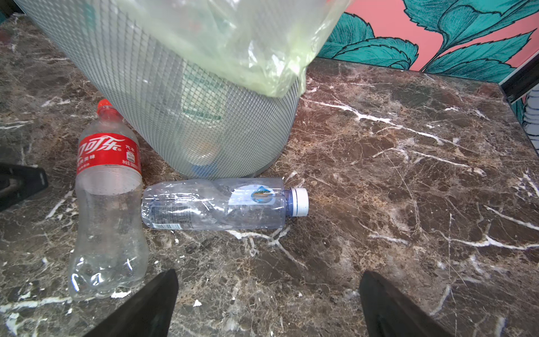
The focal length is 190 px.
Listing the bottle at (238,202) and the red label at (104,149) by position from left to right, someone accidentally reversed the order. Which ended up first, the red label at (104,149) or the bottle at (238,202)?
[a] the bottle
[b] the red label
a
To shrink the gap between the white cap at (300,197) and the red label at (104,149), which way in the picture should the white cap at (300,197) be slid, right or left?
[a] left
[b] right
a
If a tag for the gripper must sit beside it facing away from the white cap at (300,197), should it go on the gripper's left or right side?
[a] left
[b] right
a
